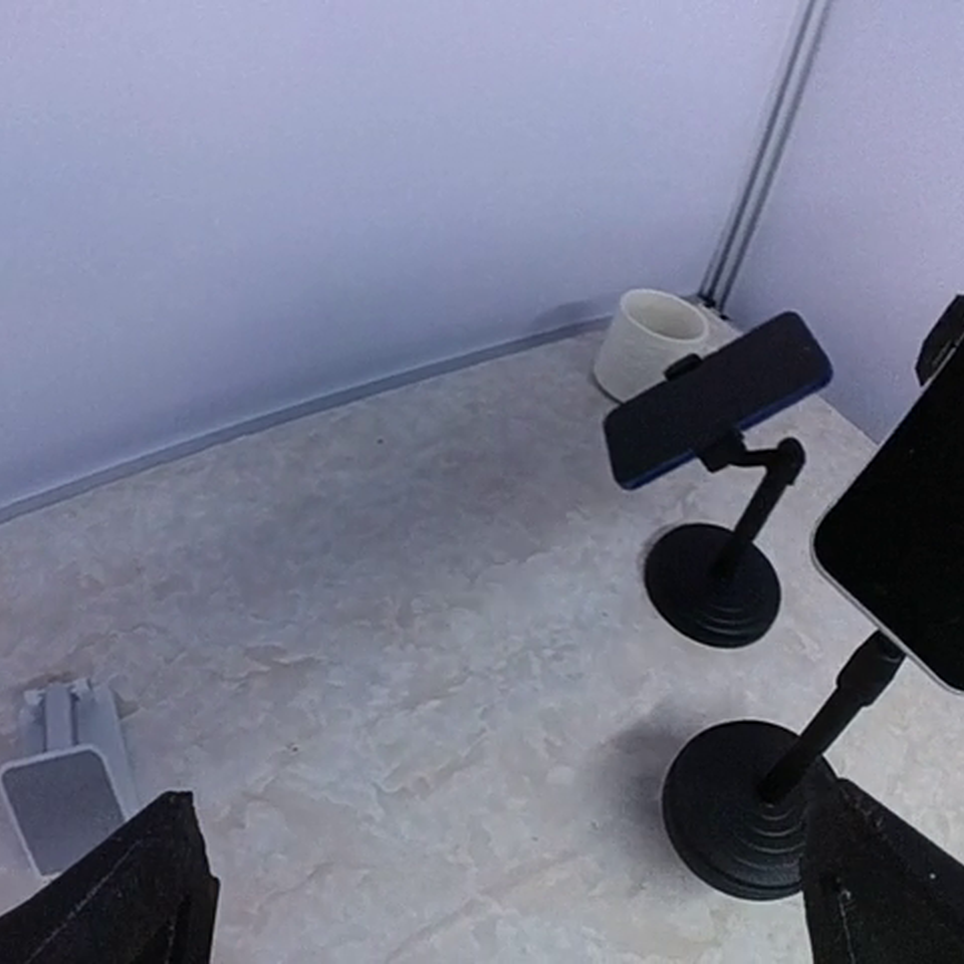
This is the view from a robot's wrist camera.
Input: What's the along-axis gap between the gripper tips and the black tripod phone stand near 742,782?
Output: 18.2 cm
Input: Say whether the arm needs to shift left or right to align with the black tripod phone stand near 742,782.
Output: right
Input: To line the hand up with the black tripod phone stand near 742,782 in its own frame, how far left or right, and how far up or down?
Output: 13.6 cm to the right / 21.7 cm down
